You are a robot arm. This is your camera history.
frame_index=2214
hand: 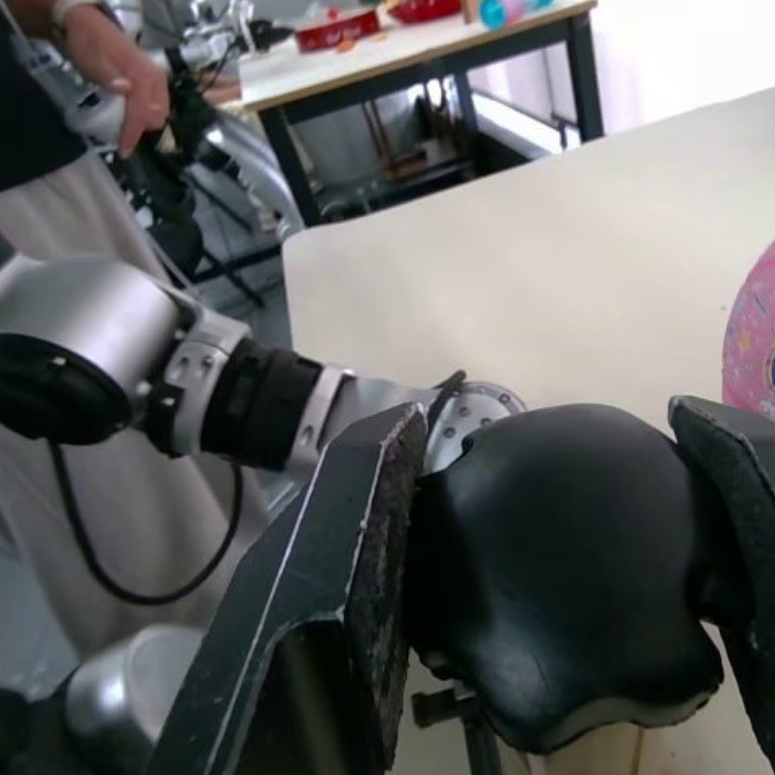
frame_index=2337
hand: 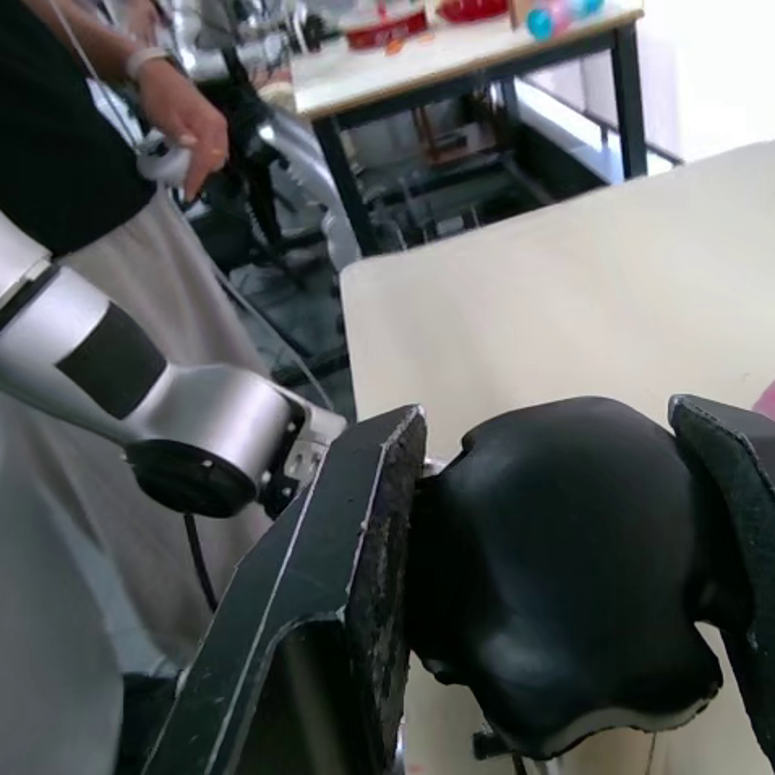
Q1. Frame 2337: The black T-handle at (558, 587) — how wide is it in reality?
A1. My estimate is 4.0 cm.

